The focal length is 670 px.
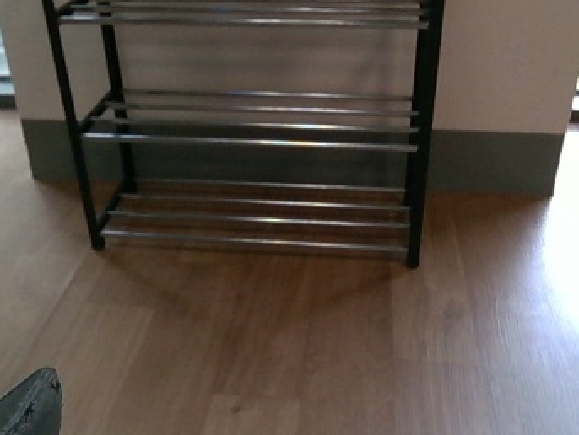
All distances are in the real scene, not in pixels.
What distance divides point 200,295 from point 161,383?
17.5cm

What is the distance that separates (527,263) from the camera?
1025 mm

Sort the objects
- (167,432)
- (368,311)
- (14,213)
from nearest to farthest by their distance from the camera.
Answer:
(167,432) → (368,311) → (14,213)

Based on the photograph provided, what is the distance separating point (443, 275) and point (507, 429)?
0.297 meters

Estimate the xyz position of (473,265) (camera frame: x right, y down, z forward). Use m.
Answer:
(0.279, 0.074, 1.019)

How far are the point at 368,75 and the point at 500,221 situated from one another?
338 mm

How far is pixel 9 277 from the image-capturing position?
0.988 metres

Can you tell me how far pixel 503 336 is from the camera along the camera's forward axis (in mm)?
874

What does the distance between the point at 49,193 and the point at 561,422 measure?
91.7cm

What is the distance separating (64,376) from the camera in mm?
807

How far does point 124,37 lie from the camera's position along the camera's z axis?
1.185 metres

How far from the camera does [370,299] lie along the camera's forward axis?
0.946 metres

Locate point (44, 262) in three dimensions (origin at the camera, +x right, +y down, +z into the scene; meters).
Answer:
(-0.375, 0.069, 1.025)

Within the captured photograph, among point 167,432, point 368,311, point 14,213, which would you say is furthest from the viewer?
point 14,213

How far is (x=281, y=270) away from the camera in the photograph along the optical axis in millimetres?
1004

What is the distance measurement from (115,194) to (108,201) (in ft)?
0.075

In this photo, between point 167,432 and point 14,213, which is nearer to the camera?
point 167,432

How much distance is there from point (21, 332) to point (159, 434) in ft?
0.885

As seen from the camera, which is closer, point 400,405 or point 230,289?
point 400,405

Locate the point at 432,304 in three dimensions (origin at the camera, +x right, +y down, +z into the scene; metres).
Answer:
(0.199, 0.122, 0.934)

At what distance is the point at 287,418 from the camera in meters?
0.755

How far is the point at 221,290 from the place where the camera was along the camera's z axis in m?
0.961

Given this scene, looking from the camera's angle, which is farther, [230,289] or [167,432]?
[230,289]
